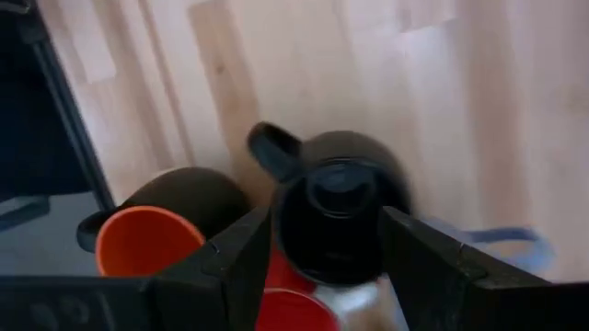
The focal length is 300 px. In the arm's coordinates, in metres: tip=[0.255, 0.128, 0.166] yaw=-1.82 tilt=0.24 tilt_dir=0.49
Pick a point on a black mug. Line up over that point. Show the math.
Black mug: pixel (193, 191)
Where the gripper would land: (339, 154)
Gap right in the picture ≈ -0.109 m
Gap up in the picture ≈ -0.022 m
Picture right, in the arm's axes = (cos(yaw), sin(yaw)) = (cos(-1.82), sin(-1.82)) = (-0.247, -0.969)
Picture up, in the arm's axes = (-sin(yaw), cos(yaw)) = (0.969, -0.247)
Move = gap right × picture right + gap up × picture up = -0.109 × (-0.247, -0.969) + (-0.022) × (0.969, -0.247) = (0.006, 0.111) m
Target = tip + move = (0.255, 0.128) + (0.006, 0.111) = (0.261, 0.239) m
Length of the move = √(0.006² + 0.111²) = 0.111 m
Already lined up (within 0.02 m)? 0.111 ≥ 0.02, so no
